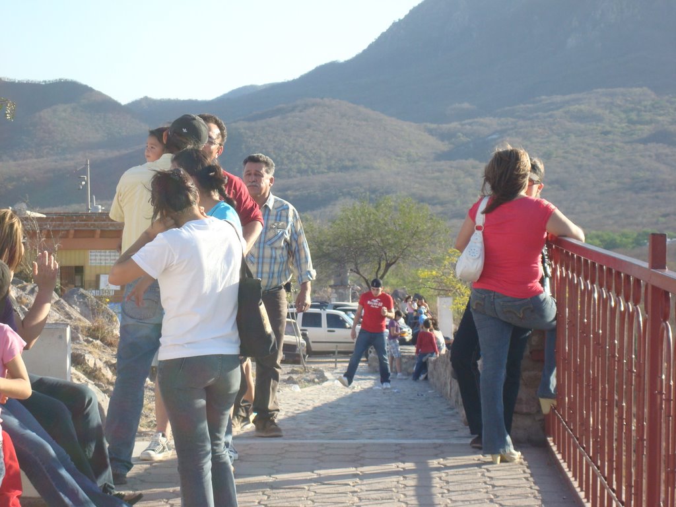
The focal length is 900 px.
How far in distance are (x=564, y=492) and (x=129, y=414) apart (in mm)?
2208

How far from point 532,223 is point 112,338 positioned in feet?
22.7

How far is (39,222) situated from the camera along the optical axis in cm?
3300

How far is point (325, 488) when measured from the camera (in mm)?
4547

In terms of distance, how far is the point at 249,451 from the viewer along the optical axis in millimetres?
5324

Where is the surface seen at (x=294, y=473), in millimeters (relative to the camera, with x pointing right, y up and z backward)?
(-231, -1173, -4836)

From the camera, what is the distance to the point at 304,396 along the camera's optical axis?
373 inches

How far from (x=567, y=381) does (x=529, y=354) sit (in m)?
0.69

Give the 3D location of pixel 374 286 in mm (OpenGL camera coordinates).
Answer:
(554, -494, -13688)

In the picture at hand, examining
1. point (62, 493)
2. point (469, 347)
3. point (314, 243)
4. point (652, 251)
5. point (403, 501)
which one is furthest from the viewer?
point (314, 243)

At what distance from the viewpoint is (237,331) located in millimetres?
3689

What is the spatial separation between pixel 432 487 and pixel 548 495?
0.56m

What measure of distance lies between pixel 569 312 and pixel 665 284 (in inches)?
69.4

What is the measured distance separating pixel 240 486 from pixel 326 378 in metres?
9.93

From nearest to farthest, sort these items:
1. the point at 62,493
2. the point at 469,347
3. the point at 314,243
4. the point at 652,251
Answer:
1. the point at 652,251
2. the point at 62,493
3. the point at 469,347
4. the point at 314,243

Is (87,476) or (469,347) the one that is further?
(469,347)

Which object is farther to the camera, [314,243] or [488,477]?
[314,243]

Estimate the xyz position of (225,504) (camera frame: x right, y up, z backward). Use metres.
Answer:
(-0.46, -1.04, -3.73)

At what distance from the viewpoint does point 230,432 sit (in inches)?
177

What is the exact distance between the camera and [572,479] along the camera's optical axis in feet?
14.4

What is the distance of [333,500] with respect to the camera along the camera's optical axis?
434 centimetres

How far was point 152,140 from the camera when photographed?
5.03 m

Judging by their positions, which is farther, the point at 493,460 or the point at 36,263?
the point at 493,460
